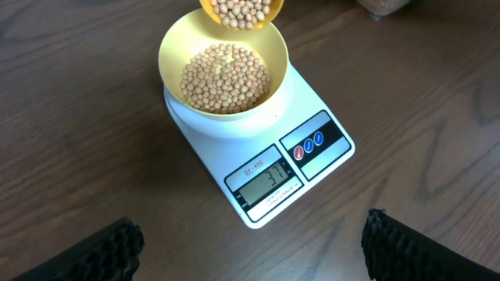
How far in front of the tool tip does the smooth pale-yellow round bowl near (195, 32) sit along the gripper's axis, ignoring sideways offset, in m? 0.212
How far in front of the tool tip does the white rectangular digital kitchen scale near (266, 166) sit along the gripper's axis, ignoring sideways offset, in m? 0.158
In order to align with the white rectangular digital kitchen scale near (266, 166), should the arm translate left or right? right
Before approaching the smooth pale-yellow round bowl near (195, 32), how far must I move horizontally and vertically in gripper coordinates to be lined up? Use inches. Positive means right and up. [-2.3, 2.3]
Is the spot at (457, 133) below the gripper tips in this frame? no
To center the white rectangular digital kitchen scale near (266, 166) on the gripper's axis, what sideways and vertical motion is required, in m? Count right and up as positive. [0.016, -0.070]
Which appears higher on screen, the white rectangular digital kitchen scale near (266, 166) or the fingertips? the white rectangular digital kitchen scale near (266, 166)
